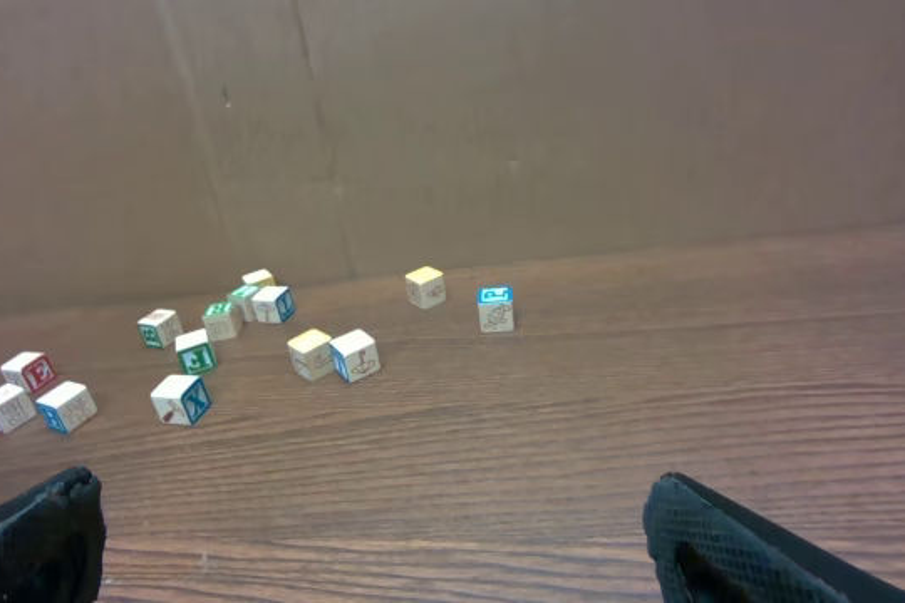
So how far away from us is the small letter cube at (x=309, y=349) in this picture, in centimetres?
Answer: 46.4cm
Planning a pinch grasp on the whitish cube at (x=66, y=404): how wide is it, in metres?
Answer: 0.042m
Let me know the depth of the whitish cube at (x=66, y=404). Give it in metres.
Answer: 0.458m
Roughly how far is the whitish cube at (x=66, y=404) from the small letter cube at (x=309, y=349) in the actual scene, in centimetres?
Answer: 21.1cm
